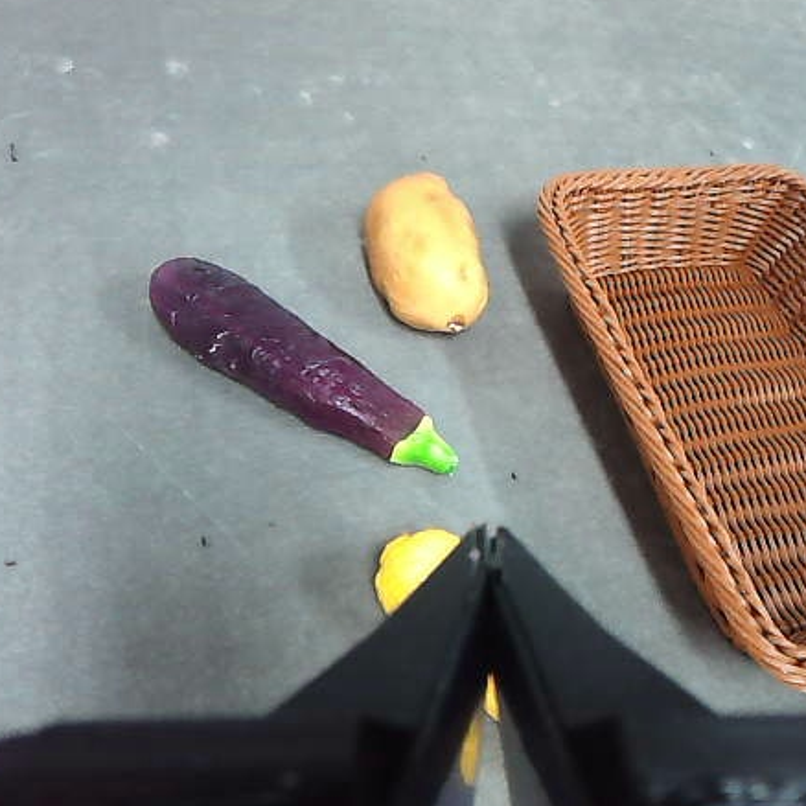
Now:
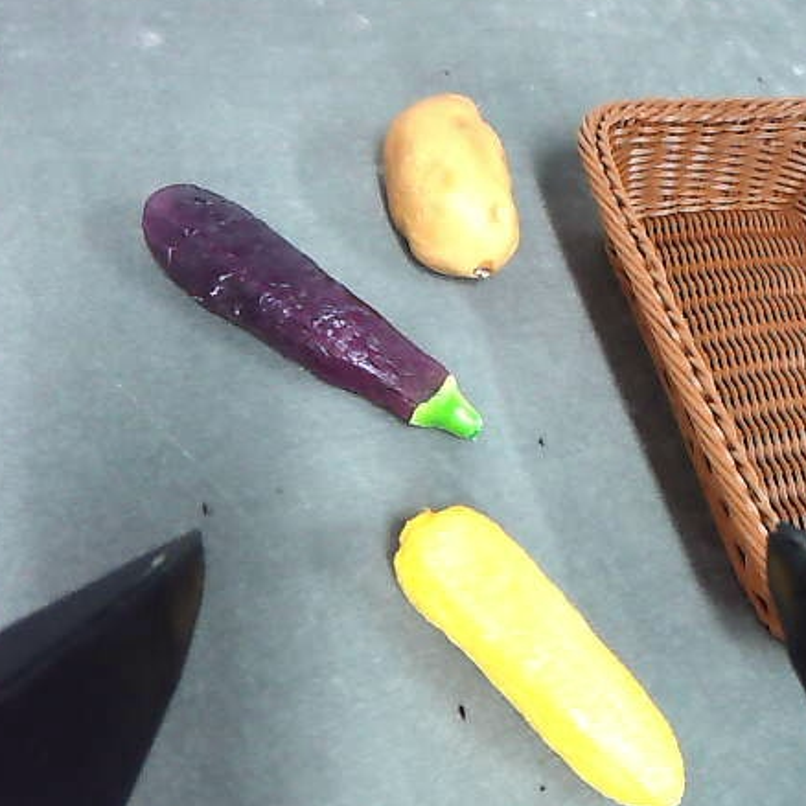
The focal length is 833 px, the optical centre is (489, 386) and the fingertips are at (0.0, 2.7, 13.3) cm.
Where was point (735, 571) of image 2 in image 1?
[697, 588]
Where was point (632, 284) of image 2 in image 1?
[589, 330]
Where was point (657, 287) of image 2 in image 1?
[610, 331]
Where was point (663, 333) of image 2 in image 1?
[617, 372]
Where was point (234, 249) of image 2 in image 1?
[230, 310]
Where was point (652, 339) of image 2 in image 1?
[610, 379]
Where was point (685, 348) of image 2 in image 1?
[637, 382]
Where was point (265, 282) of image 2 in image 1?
[258, 338]
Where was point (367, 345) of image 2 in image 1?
[349, 390]
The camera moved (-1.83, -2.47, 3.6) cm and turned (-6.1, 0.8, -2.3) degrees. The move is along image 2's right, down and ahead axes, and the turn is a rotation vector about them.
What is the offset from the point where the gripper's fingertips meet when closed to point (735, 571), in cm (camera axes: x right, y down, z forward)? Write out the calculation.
Same point in image 1: (697, 588)
Lens distortion: small
With the camera's turn undone = (697, 588) rotated by (6.1, -0.8, 2.3) degrees = (674, 503)
Disparity in y = 503 - 571 = -68 px
Pixels from centre = 503 - 386 = 117 px
Depth = (focal length × move down - pixels from centre × move ahead) / disparity = (833 × (-2.47) - 117 × 3.6) / (-68) = (-2057.51 - 421.2) / (-68) = -2478.71 / (-68) = 36.5 cm
Right of the camera = (x - centre x) × depth / focal length = (735 - 489) × 36.5 / 833 = 10.8 cm
Down from the camera = (y - centre y) × depth / focal length = (571 - 386) × 36.5 / 833 = 8.1 cm
Offset = (right, down, depth) - fingertips = (10.8, 8.1, 36.5) - (0.0, 2.7, 13.3) = (10.8, 5.4, 23.2) cm
Between the fingers? no
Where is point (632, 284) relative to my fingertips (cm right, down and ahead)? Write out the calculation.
Same point in image 1: (589, 330)
Lens distortion: small
With the camera's turn undone = (589, 330) rotated by (6.1, -0.8, 2.3) degrees = (582, 244)
Disparity in x = 582 - 632 = -50 px
Pixels from centre = 582 - 489 = 93 px
Depth = (focal length × move right - pixels from centre × move ahead) / disparity = (833 × (-1.83) - 93 × 3.6) / (-50) = (-1524.39 - 334.8) / (-50) = -1859.19 / (-50) = 37.2 cm
Right of the camera = (x - centre x) × depth / focal length = (632 - 489) × 37.2 / 833 = 6.4 cm
Down from the camera = (y - centre y) × depth / focal length = (284 - 386) × 37.2 / 833 = -4.6 cm
Offset = (right, down, depth) - fingertips = (6.4, -4.6, 37.2) - (0.0, 2.7, 13.3) = (6.4, -7.3, 23.9) cm
Between the fingers? no
